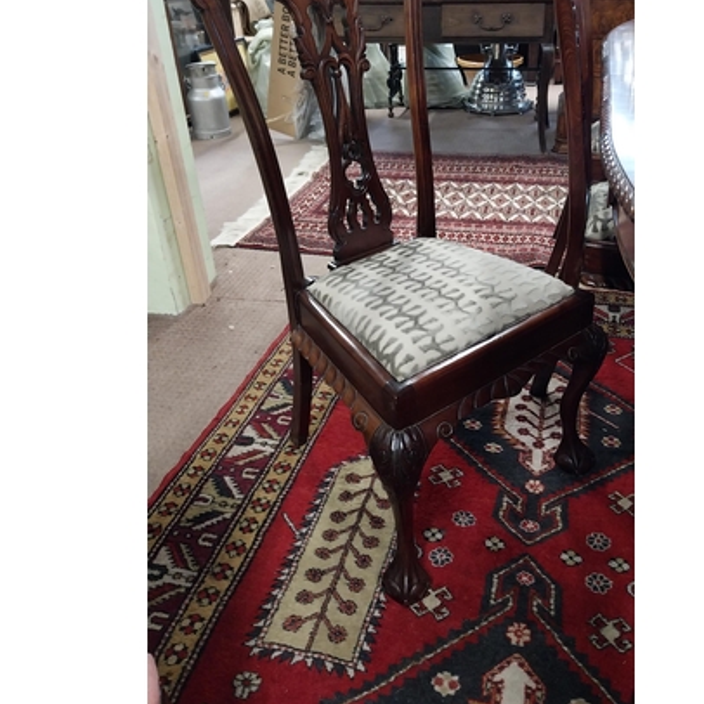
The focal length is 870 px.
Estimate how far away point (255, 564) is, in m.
1.460
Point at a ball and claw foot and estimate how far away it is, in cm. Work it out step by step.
Position in the image: (406, 581)
Endpoints: (384, 574), (427, 590)
Size in pixels = sqrt((427 - 384)**2 + (590 - 574)**2) = 46 px
Physical size ~ 7.3 cm
Distance from the camera = focal length * physical size / size in pixels = 870 * 7.3 / 46 = 138.1 cm
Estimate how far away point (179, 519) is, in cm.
154.8
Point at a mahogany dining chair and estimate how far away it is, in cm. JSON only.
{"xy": [380, 280], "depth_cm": 141.9}
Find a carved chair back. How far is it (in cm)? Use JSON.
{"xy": [332, 84], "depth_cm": 146.0}
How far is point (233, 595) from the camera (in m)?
1.413
